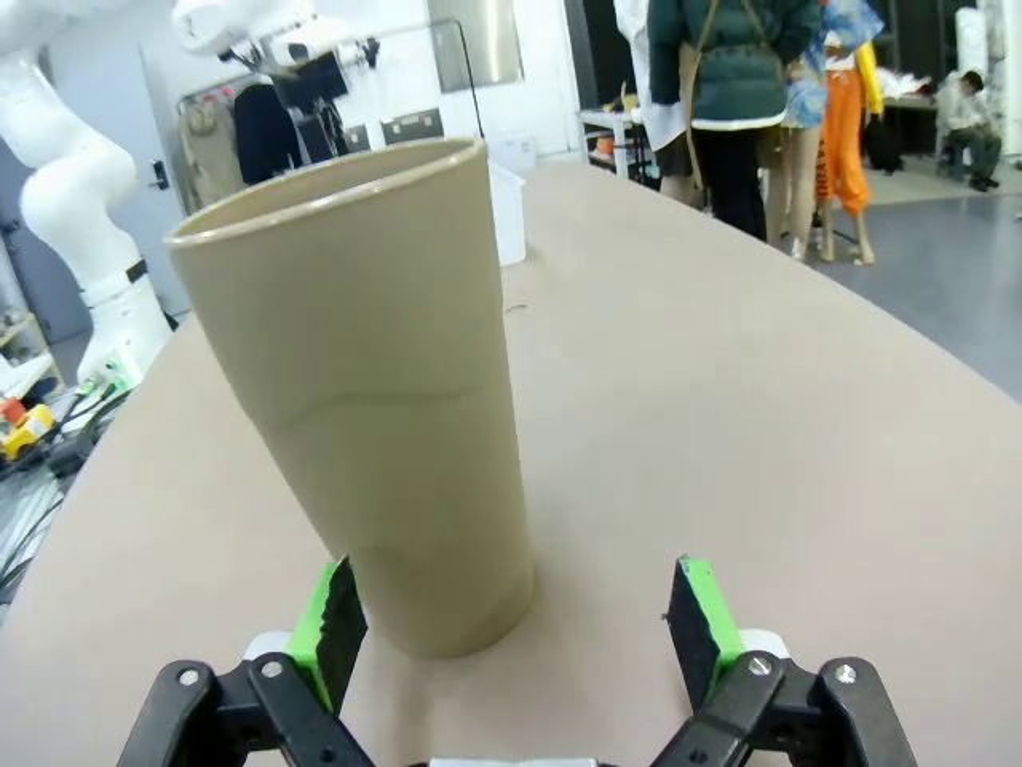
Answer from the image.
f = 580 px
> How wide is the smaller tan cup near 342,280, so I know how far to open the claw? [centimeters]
7.0 centimeters
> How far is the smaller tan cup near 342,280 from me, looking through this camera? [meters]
0.112 meters
